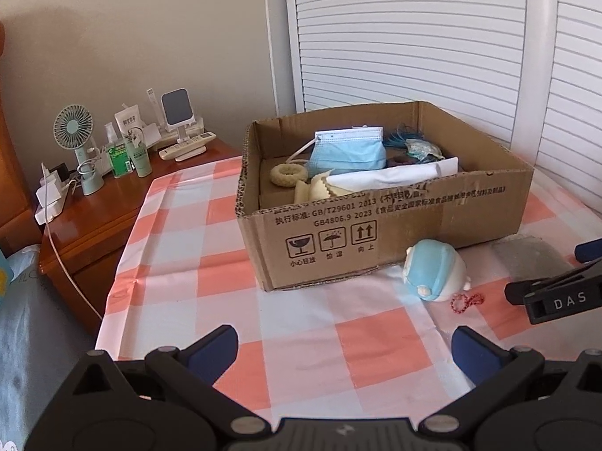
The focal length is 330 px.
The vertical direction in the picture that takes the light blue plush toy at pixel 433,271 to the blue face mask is up.
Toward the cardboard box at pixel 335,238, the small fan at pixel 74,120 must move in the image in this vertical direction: down.
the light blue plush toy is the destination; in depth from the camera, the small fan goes closer
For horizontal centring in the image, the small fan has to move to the right.
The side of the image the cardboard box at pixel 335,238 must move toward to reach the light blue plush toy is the right.
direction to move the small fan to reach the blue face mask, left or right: right
